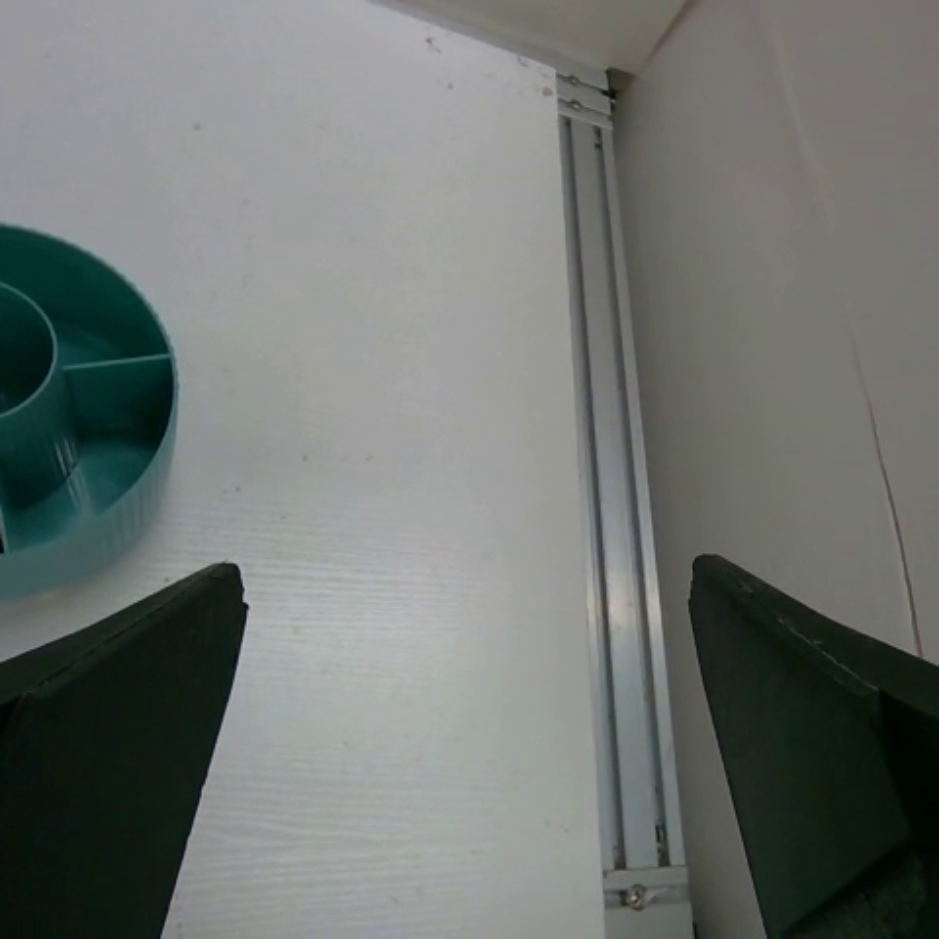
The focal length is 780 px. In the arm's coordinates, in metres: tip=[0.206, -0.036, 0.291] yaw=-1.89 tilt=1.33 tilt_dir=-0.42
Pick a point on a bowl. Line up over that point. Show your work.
Bowl: at (139, 491)
Going straight down, the gripper lands at: (279, 732)
Error right in the picture ≈ -0.075 m
Error up in the picture ≈ 0.081 m
Picture right, in the arm's axes = (cos(yaw), sin(yaw)) = (cos(-1.89), sin(-1.89)) = (-0.314, -0.949)
Picture up, in the arm's axes = (-sin(yaw), cos(yaw)) = (0.949, -0.314)
Move = error right * picture right + error up * picture up = -0.075 * (-0.314, -0.949) + 0.081 * (0.949, -0.314) = (0.100, 0.046) m
Goal = tip + move = (0.206, -0.036) + (0.100, 0.046) = (0.306, 0.010) m
Distance to move = sqrt(0.100^2 + 0.046^2) = 0.110 m
Lined up before the move (within 0.02 m)? 0.110 >= 0.02, so no
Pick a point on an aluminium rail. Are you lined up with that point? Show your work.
Aluminium rail: at (607, 491)
Going straight down, the gripper lands at: (279, 732)
Error right in the picture ≈ 0.207 m
Error up in the picture ≈ 0.167 m
Picture right, in the arm's axes = (cos(yaw), sin(yaw)) = (cos(-1.89), sin(-1.89)) = (-0.314, -0.949)
Picture up, in the arm's axes = (-sin(yaw), cos(yaw)) = (0.949, -0.314)
Move = error right * picture right + error up * picture up = 0.207 * (-0.314, -0.949) + 0.167 * (0.949, -0.314) = (0.093, -0.249) m
Goal = tip + move = (0.206, -0.036) + (0.093, -0.249) = (0.299, -0.285) m
Distance to move = sqrt(0.093^2 + (-0.249)^2) = 0.266 m
Lined up (within 0.02 m)? 0.266 >= 0.02, so no
